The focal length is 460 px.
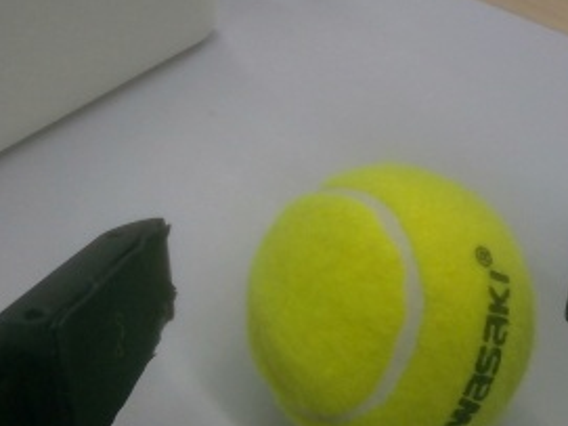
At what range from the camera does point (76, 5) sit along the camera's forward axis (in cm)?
17.9

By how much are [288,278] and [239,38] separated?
181 mm

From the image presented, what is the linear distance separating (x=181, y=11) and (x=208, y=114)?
51mm

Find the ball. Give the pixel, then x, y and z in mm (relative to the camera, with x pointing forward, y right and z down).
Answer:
[390,305], at (80, 19, 17)

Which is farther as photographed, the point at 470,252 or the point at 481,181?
the point at 481,181

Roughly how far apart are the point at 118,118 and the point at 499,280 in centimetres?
17.8

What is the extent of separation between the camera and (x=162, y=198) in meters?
0.18

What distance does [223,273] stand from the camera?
15.7cm

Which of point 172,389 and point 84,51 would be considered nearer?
point 172,389

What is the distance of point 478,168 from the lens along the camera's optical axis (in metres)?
0.18

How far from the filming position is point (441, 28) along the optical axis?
23.5cm

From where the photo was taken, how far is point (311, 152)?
18.8 cm

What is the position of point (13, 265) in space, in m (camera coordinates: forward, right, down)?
(0.166, -0.093, 0.018)

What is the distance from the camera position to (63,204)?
181 millimetres

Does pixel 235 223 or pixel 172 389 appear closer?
pixel 172 389

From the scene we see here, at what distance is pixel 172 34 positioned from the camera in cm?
21.6

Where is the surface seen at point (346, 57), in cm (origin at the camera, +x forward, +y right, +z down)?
(22.4, 3.2, -7.7)

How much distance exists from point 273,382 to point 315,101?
0.462ft
